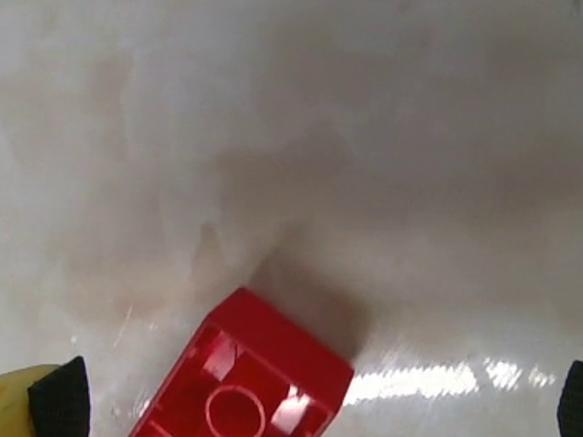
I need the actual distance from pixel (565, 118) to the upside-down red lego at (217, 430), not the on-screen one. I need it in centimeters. 9.4 centimeters
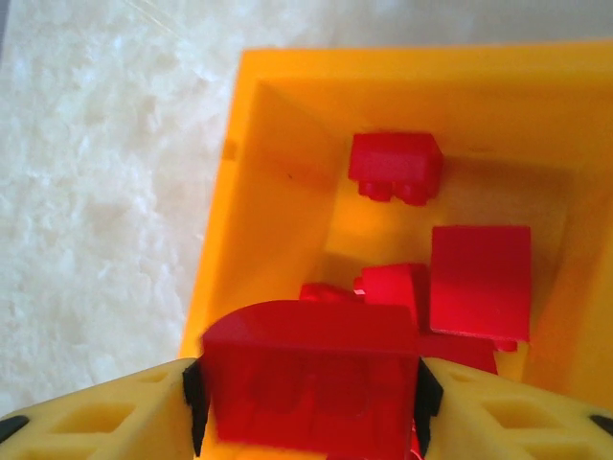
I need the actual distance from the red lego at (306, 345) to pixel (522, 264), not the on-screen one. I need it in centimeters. 8.4 centimeters
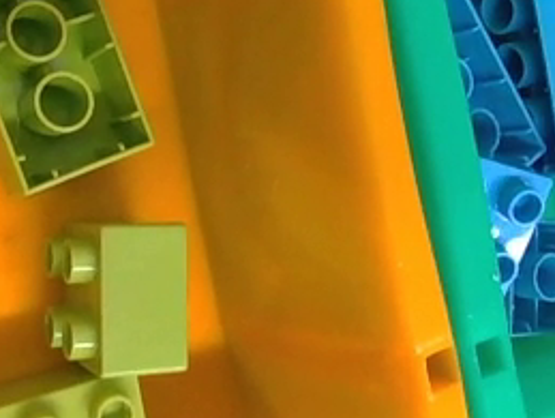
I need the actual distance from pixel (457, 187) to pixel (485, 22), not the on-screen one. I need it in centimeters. 10.4 centimeters
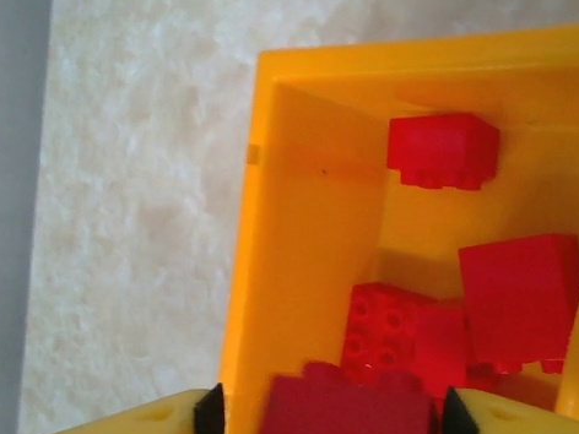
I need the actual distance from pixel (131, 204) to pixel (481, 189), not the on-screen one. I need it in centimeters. 27.0 centimeters
